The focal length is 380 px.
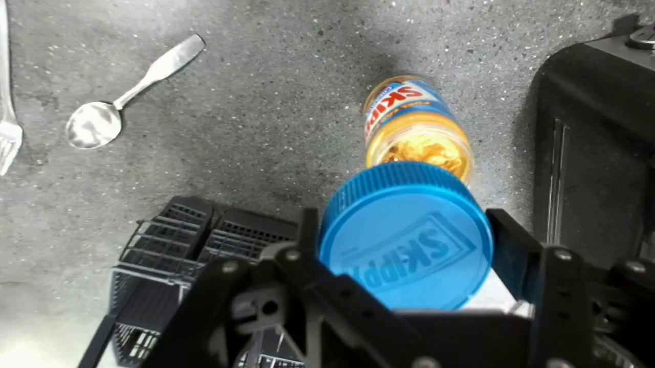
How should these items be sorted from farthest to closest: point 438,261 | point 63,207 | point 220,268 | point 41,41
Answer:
point 63,207, point 41,41, point 438,261, point 220,268

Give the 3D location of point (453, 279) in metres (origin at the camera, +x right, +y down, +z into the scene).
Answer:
(0.050, 0.038, 0.153)

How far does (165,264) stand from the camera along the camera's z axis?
12.94 inches

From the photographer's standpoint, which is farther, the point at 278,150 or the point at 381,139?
the point at 278,150

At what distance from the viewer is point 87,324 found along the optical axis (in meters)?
0.543

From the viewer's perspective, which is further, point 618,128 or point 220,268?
point 618,128

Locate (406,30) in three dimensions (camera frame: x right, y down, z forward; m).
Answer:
(0.064, -0.130, 0.318)

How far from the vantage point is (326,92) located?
348mm

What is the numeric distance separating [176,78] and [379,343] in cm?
33.9

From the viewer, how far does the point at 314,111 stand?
1.173ft

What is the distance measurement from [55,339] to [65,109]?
393mm

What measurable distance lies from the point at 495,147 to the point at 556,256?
27.4cm

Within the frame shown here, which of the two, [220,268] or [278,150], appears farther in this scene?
[278,150]

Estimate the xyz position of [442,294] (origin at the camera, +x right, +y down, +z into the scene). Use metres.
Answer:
(0.046, 0.046, 0.156)

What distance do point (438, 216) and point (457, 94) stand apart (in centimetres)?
23.5

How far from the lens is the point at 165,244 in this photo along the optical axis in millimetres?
348

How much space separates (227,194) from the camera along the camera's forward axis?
0.411 meters

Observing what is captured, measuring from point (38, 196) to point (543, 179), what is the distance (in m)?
0.538

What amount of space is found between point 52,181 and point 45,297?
0.681 feet

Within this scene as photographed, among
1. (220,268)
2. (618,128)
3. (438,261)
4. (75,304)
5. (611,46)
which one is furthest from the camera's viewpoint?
(75,304)

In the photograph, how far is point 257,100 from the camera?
35.4cm

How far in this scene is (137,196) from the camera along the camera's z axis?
41.9 cm

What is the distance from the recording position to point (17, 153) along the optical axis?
0.387m
